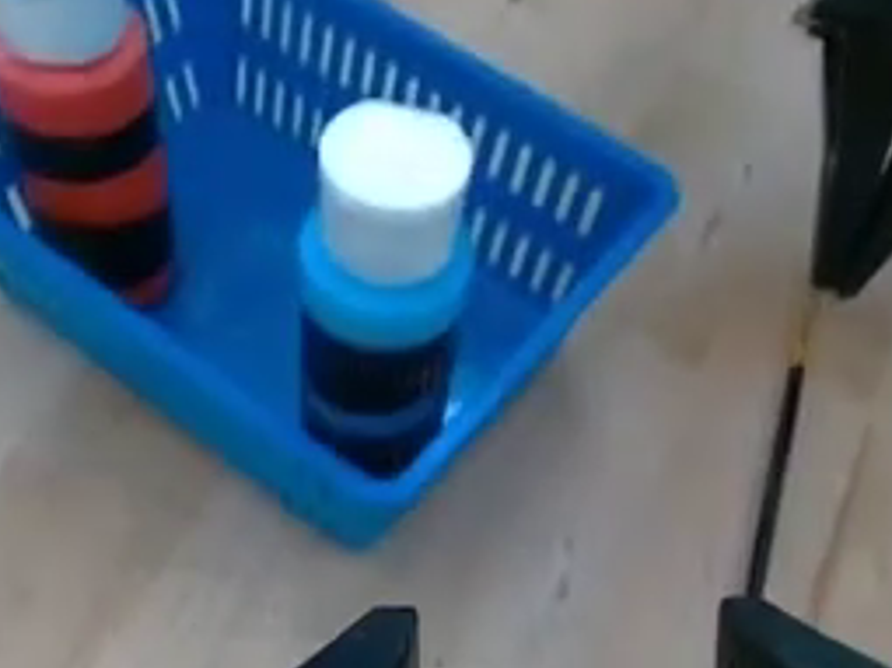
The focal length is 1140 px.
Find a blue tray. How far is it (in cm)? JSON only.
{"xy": [281, 43], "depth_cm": 30.6}
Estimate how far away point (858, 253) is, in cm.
30.1
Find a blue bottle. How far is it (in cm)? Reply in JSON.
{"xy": [390, 260], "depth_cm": 20.2}
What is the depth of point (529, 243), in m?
0.297
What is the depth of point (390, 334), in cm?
21.4
